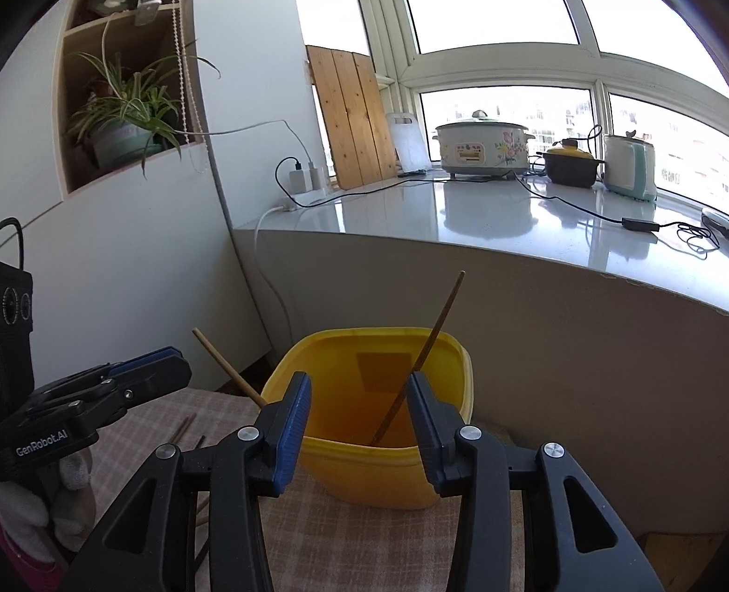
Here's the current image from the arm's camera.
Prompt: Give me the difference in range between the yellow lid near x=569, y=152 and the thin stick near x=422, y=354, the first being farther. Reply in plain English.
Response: 28.8 centimetres.

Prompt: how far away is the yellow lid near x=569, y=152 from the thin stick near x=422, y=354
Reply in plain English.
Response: I get 68.0 centimetres.

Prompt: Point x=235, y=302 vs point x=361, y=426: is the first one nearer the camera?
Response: No

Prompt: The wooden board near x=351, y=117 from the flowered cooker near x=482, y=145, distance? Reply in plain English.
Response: Somewhere around 36.2 centimetres.

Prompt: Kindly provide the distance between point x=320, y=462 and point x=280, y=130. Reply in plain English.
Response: I get 65.3 centimetres.

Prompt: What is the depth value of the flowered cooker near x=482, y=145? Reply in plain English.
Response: 58.2 centimetres.

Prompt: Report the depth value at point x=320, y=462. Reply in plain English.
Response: 15.9 centimetres.

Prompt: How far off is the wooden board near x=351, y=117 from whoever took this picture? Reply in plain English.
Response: It's roughly 69.2 centimetres from the lens.

